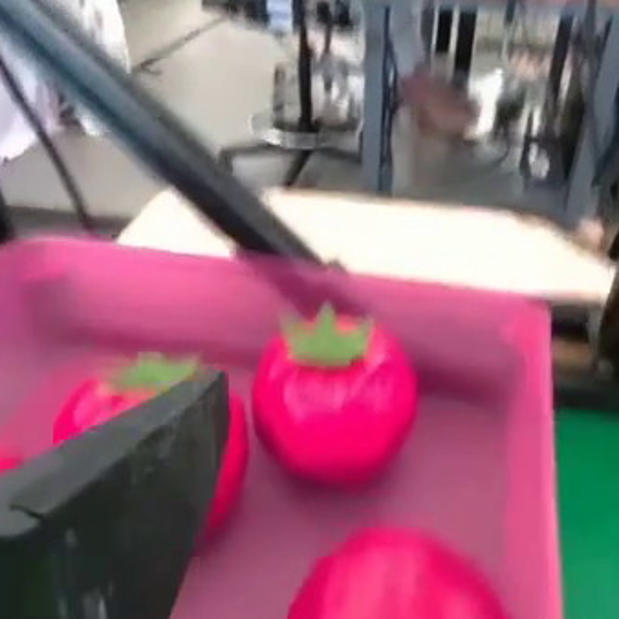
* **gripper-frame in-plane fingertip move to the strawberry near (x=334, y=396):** Left by 3 centimeters / down by 6 centimeters.
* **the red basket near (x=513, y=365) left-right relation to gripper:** Right.
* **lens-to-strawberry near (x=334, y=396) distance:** 24 centimeters.
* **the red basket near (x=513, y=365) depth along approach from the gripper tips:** 14 centimeters.
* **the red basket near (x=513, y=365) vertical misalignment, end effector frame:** Down by 6 centimeters.
